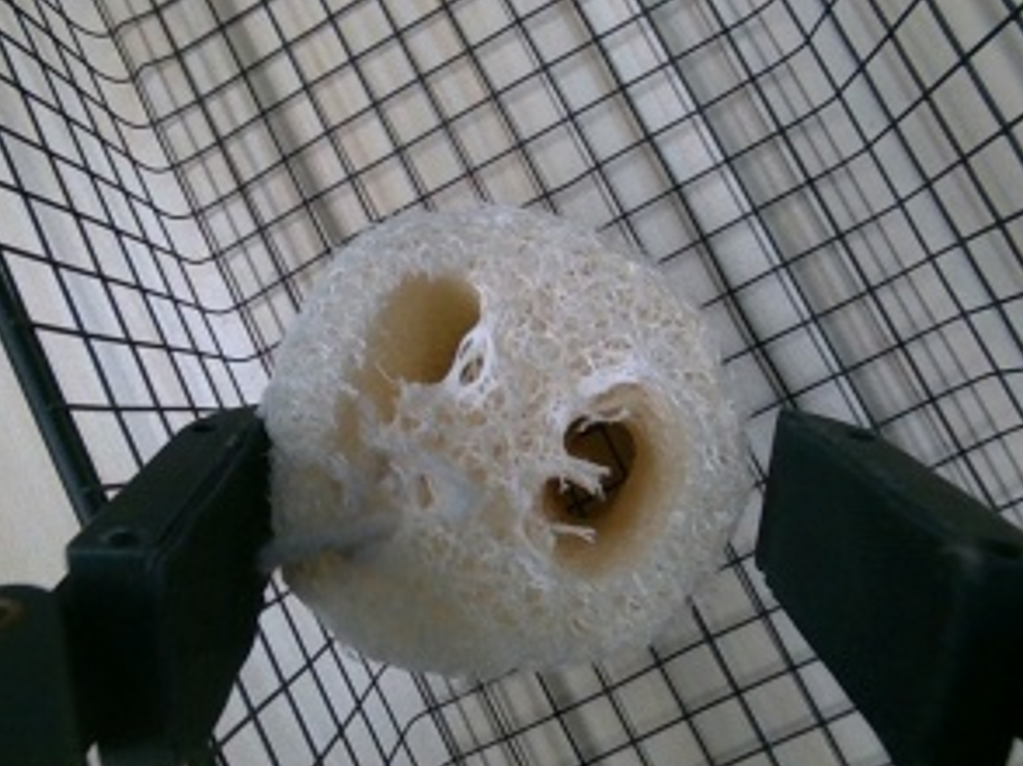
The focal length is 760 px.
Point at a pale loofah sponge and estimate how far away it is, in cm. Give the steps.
Pixel: (509, 475)
Edges: (275, 452), (737, 430)
Size in the image = sqrt((737 - 275)^2 + (452 - 430)^2) = 463 px
Physical size: about 5.5 cm
Distance from the camera = focal length * physical size / size in the image = 760 * 5.5 / 463 = 9.0 cm
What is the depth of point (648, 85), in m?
0.171
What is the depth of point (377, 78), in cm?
18.1
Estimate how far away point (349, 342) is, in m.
0.088
